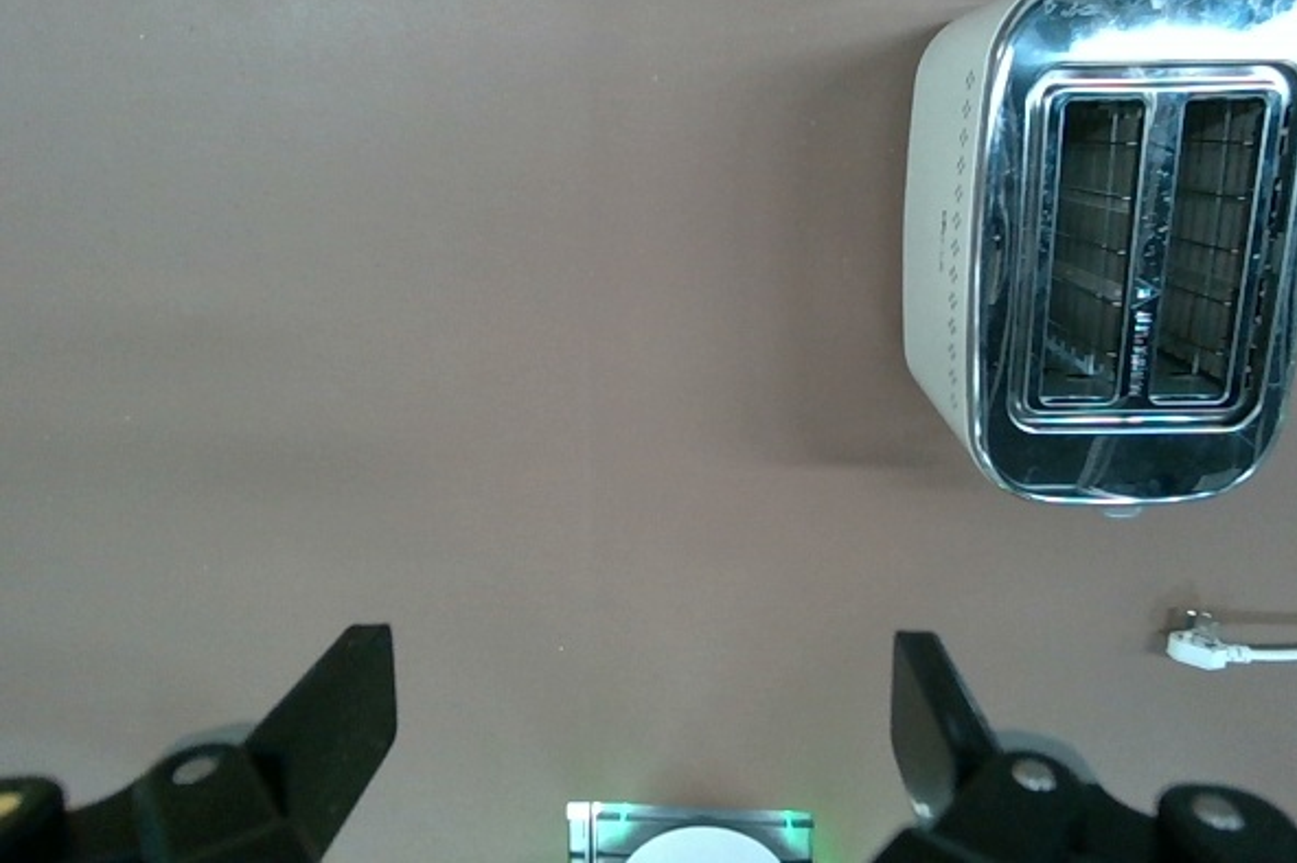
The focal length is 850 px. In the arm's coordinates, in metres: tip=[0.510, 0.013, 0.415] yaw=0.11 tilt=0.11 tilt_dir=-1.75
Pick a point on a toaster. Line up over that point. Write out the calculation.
Toaster: pixel (1118, 171)
Going straight down, the gripper lands at: (704, 292)
Offset right in the picture ≈ 0.198 m
Offset up in the picture ≈ 0.082 m
Picture right, in the arm's axes = (cos(yaw), sin(yaw)) = (cos(0.11), sin(0.11)) = (0.994, 0.110)
Picture up, in the arm's axes = (-sin(yaw), cos(yaw)) = (-0.110, 0.994)
Move = offset right × picture right + offset up × picture up = 0.198 × (0.994, 0.110) + 0.082 × (-0.110, 0.994) = (0.188, 0.103) m
Goal = tip + move = (0.510, 0.013) + (0.188, 0.103) = (0.698, 0.116) m
Length of the move = √(0.188² + 0.103²) = 0.214 m
Already lined up (within 0.02 m)? 0.214 ≥ 0.02, so no
